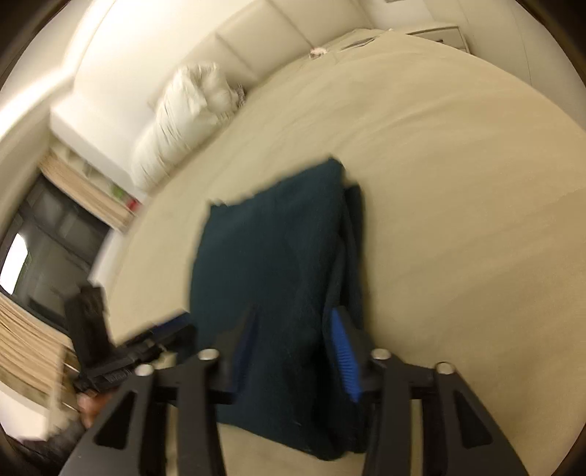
Q: Range to the cloth near x=278, y=264 (centimeters)? Tell me briefly.
A: Roughly 19.6 cm from the viewpoint.
Q: Please compute the straight-line distance between pixel x=100, y=234 and the cloth near x=278, y=264. Answer in centimeters. Tell me briefly.
A: Looks like 299.6 cm.
Q: Can you measure pixel x=162, y=382 to pixel x=381, y=261 (centimeters)? Answer in a sentence.
A: I get 15.9 cm.
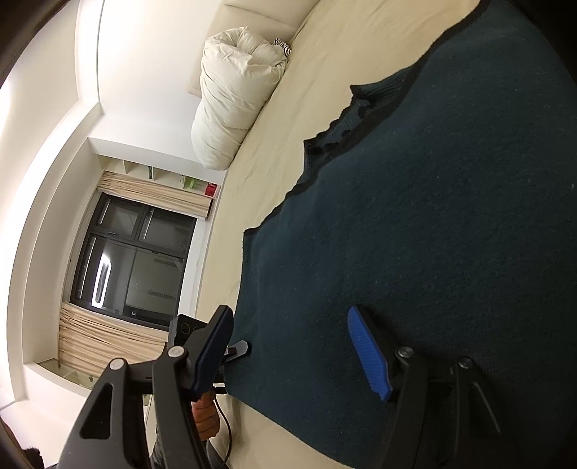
Q: Range to the rolled white duvet near x=234, y=97 (centimeters)? Tell me briefly.
A: Roughly 90.2 cm from the viewpoint.
Q: Please compute the straight-line distance between the rolled white duvet near x=234, y=97 and the garment near x=433, y=217. Answer in centimeters. Tell me briefly.
A: Looks like 114.8 cm.
Q: Can you measure pixel x=99, y=254 to pixel x=329, y=310 (centimeters)? Answer in a sentence.
A: I get 306.7 cm.
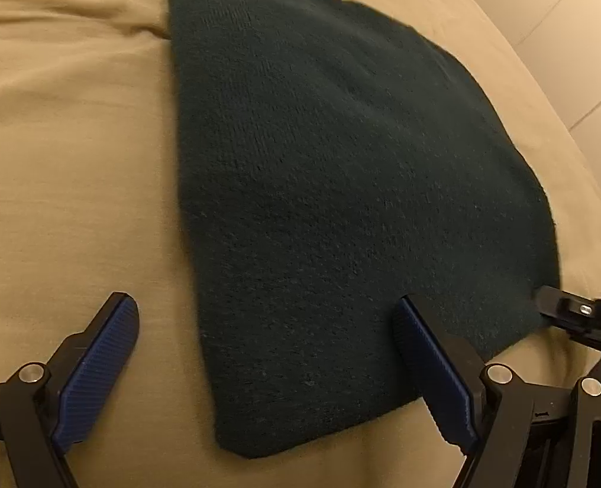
Q: Range to pixel x=131, y=408 (centimeters)? Tell me briefly.
A: Roughly 9.2 cm from the viewpoint.
Q: Please compute the straight-line distance between pixel x=131, y=408 and pixel x=291, y=265. Answer in centimeters. Tell me briefly.
A: Looks like 6.8 cm.
Q: Can you measure pixel x=465, y=420 to pixel x=28, y=221 (centimeters)? Answer in a sentence.
A: I get 13.8 cm.
